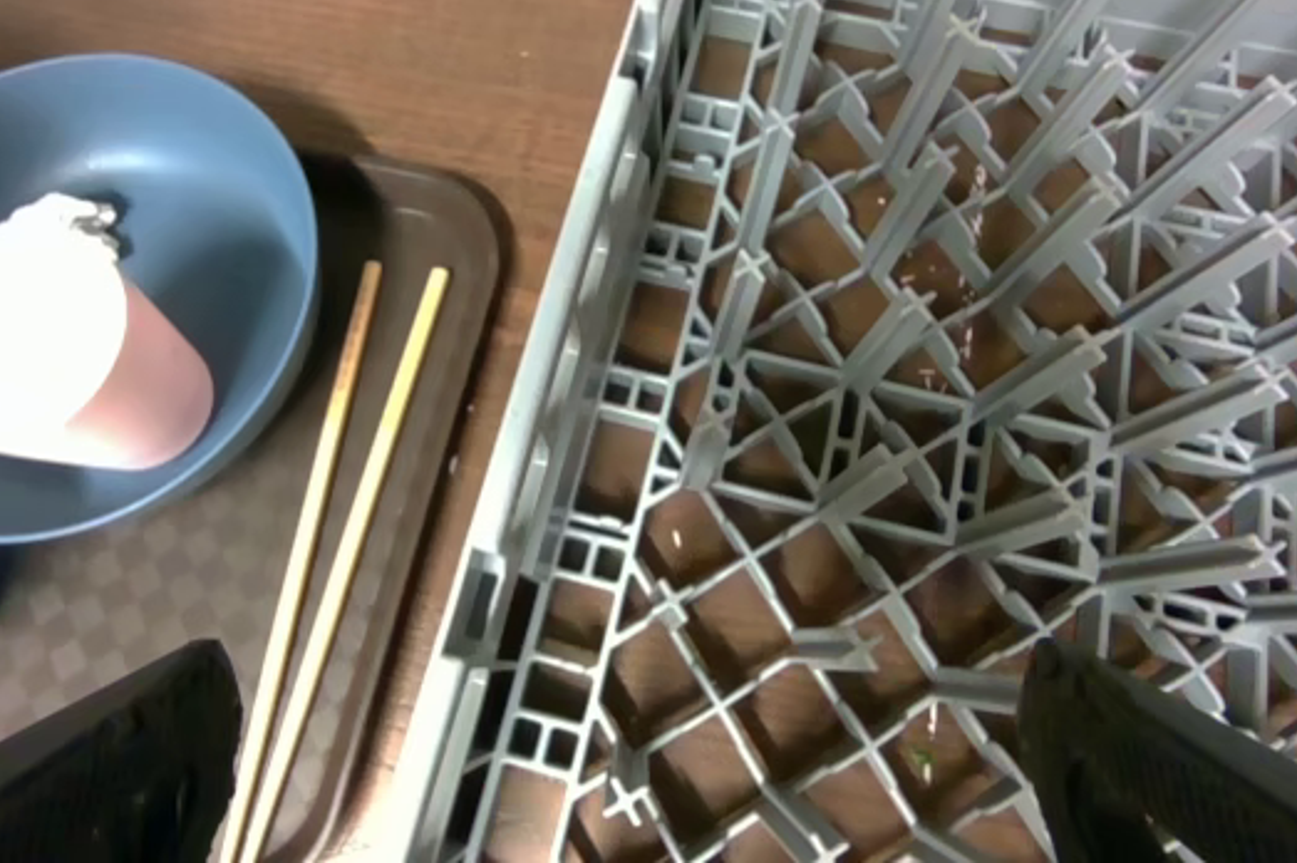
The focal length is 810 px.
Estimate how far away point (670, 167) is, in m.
0.347
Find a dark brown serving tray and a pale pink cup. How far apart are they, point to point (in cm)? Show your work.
Dark brown serving tray: at (132, 588), depth ~ 31.6 cm
Pale pink cup: at (43, 368), depth ~ 24.7 cm
Offset in the image plane ~ 8.5 cm
Depth offset = 31.6 - 24.7 = 6.9 cm
Straight-line distance = sqrt(offset in the image plane**2 + depth offset**2) = sqrt(8.5**2 + 6.9**2) = 10.9 cm
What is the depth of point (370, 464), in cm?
32.0
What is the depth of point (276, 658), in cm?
30.0
